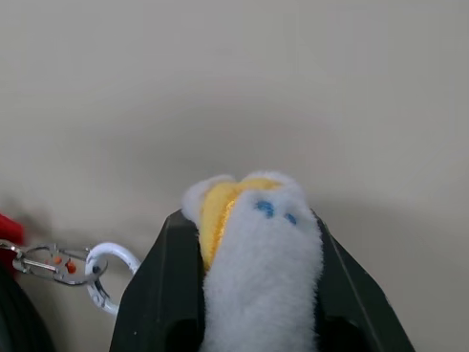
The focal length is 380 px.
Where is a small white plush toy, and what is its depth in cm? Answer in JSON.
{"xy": [258, 230], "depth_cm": 6.7}
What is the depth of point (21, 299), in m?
0.129
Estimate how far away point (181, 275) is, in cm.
6.5
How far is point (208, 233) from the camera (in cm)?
7.2
